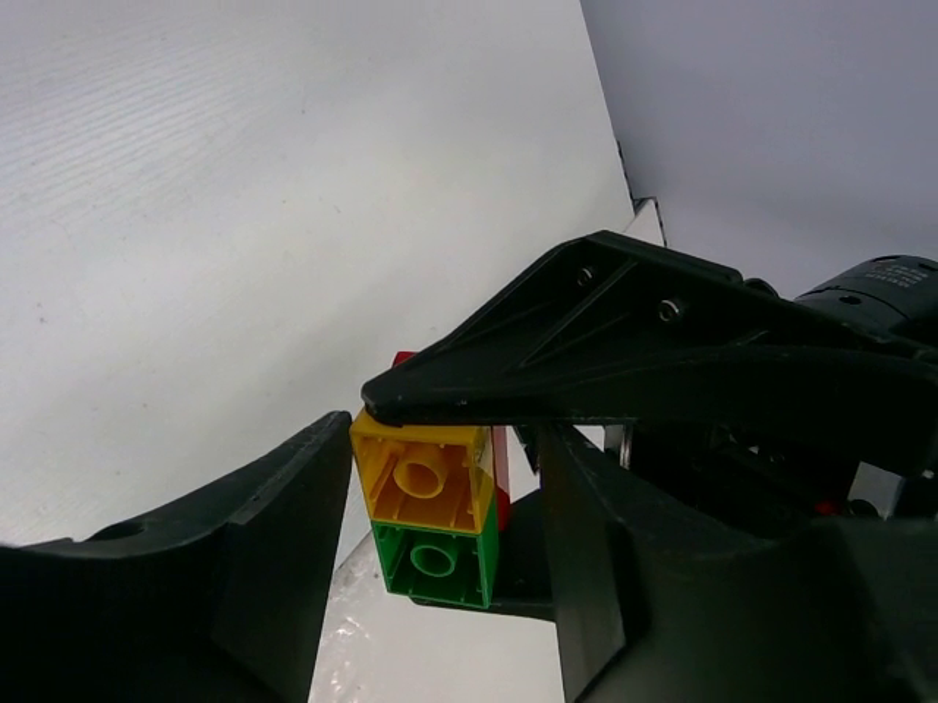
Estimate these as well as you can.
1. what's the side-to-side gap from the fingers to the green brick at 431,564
0.003 m left
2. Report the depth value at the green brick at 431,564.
0.163 m
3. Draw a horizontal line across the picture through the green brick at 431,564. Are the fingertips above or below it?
above
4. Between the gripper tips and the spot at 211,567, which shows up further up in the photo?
the gripper tips
